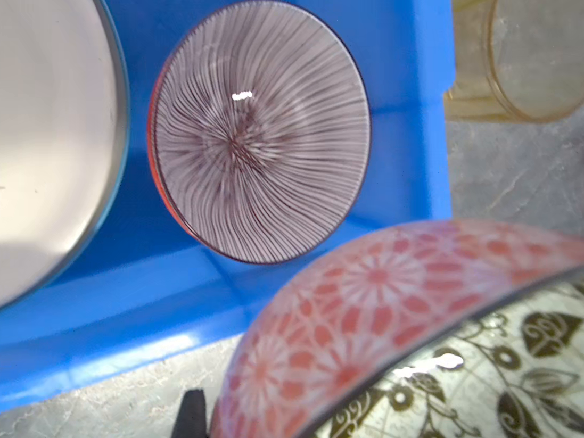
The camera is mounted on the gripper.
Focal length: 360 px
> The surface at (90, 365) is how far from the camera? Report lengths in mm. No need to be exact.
128
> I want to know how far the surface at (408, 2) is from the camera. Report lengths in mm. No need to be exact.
168
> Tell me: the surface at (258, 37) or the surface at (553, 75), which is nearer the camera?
surface at (258, 37)
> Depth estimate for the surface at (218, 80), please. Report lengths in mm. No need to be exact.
179
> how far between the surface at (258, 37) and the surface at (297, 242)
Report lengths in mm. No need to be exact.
96
